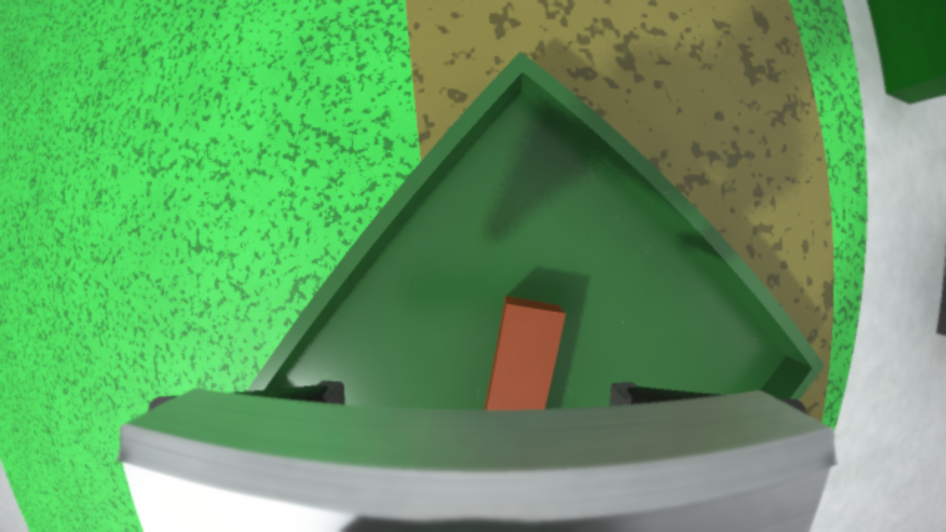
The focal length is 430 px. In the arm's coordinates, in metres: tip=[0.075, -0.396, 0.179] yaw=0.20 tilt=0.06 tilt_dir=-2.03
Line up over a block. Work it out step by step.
Block: at (525, 355)
Where the gripper would land: (483, 339)
Offset right in the picture ≈ 0.021 m
Offset up in the picture ≈ -0.002 m
Picture right, in the arm's axes = (cos(yaw), sin(yaw)) = (cos(0.20), sin(0.20)) = (0.980, 0.199)
Picture up, in the arm's axes = (-sin(yaw), cos(yaw)) = (-0.199, 0.980)
Move = offset right × picture right + offset up × picture up = 0.021 × (0.980, 0.199) + (-0.002) × (-0.199, 0.980) = (0.021, 0.002) m
New position = tip + move = (0.075, -0.396) + (0.021, 0.002) = (0.096, -0.394) m
Distance to move = √(0.021² + 0.002²) = 0.021 m
Lined up to begin with (within 0.02 m)? 0.021 ≥ 0.02, so no
